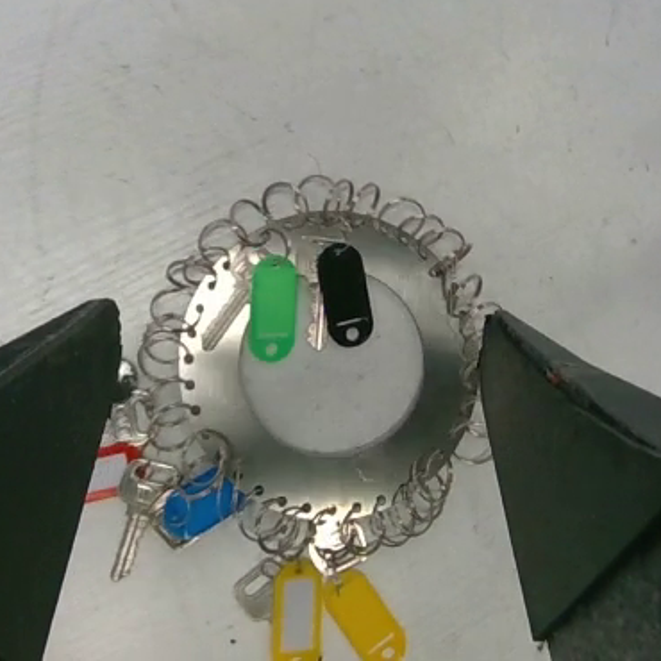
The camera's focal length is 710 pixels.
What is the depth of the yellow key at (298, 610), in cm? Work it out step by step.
Actual size ≈ 2.1 cm
Edges: (272, 610), (320, 610)
Size in the image = 320 − 272 = 48 px
Depth = focal length × actual size / size in the image = 710 × 2.1 / 48 = 31.1 cm
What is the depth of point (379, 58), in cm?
34.7
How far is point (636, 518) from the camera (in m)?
0.073
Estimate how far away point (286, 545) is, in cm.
31.3
